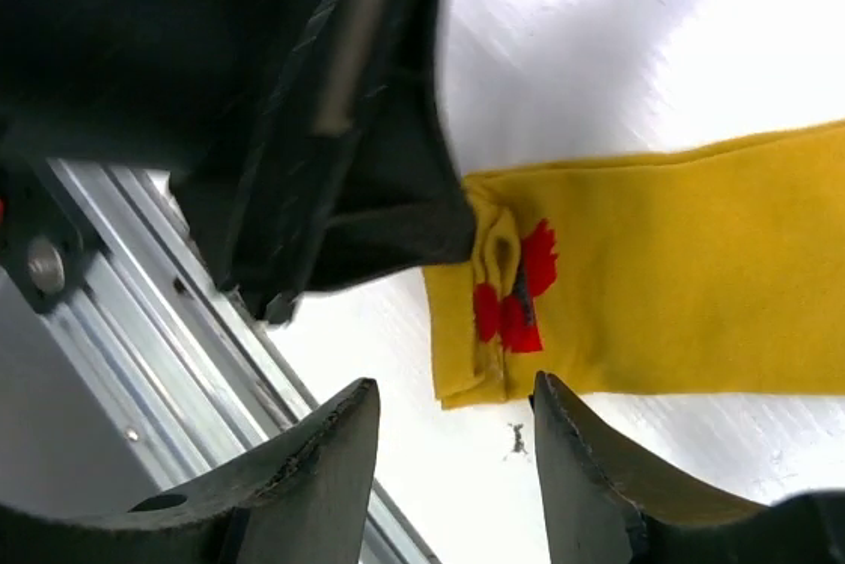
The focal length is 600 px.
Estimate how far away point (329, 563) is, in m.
0.100
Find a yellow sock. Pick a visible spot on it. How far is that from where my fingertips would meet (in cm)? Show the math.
Where the fingertips would meet: pixel (455, 389), depth: about 14.9 cm
Yellow sock: pixel (765, 263), depth: about 17.7 cm
Ahead = object depth - fingertip depth = 17.7 - 14.9 = 2.8 cm
Right of the fingertips: about 9.2 cm
Down from the fingertips: about -3.4 cm
Straight-line distance = sqrt(ahead^2 + right^2 + down^2) = sqrt(2.8^2 + 9.2^2 + (-3.4)^2) = 10.2 cm
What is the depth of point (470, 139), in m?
0.221
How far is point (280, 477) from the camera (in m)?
0.085
